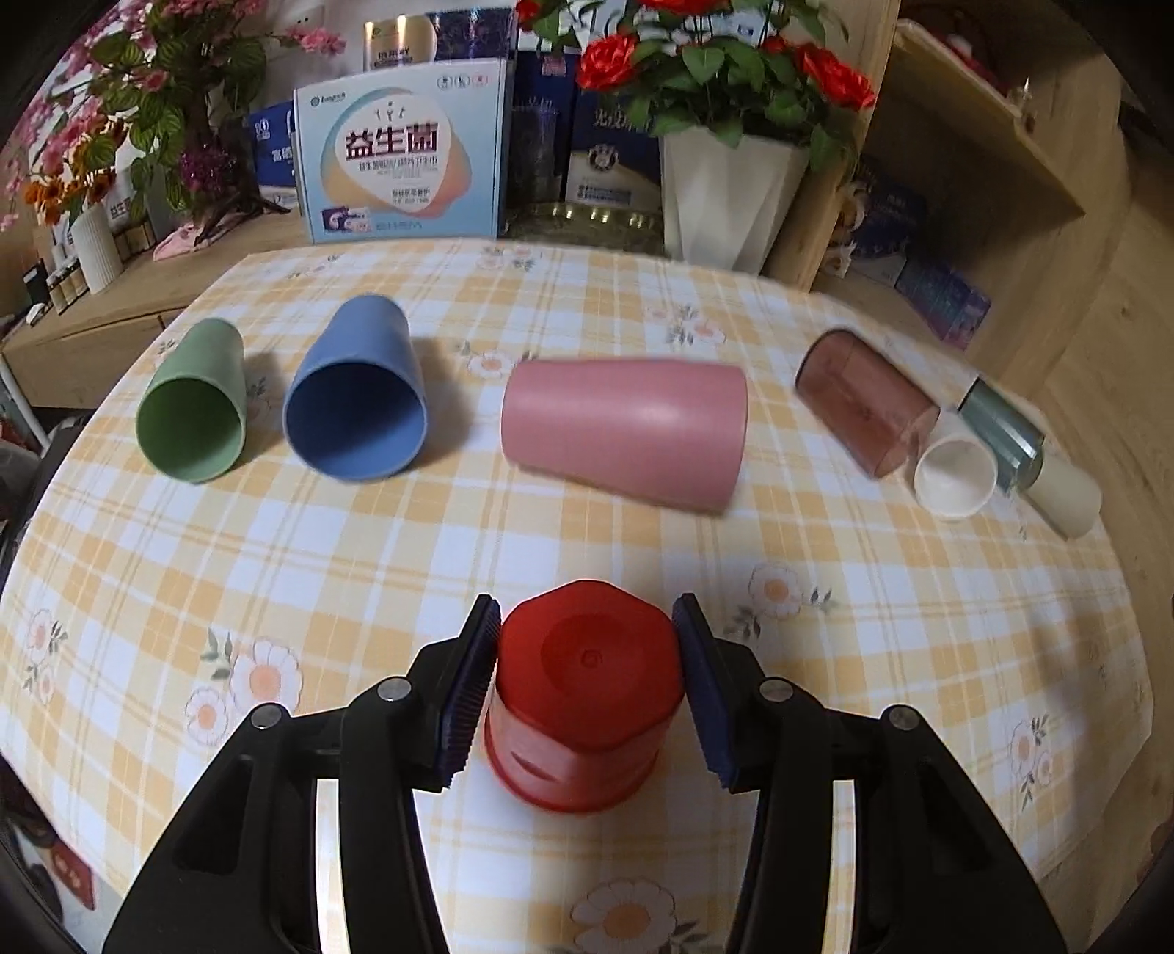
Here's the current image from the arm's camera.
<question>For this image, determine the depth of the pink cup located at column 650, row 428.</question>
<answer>18.4 centimetres</answer>
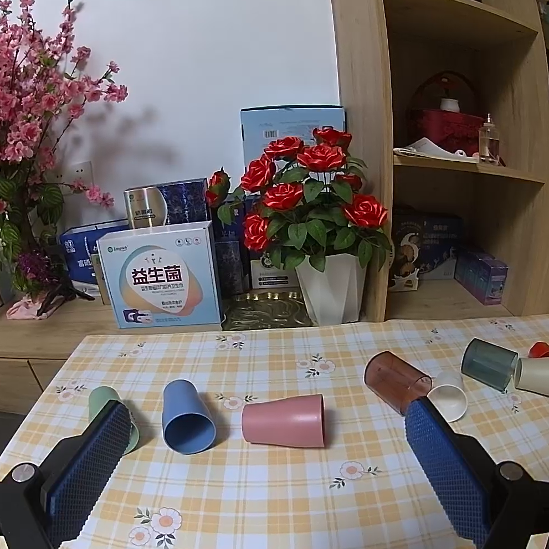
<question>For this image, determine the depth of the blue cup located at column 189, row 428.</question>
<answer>46.3 centimetres</answer>
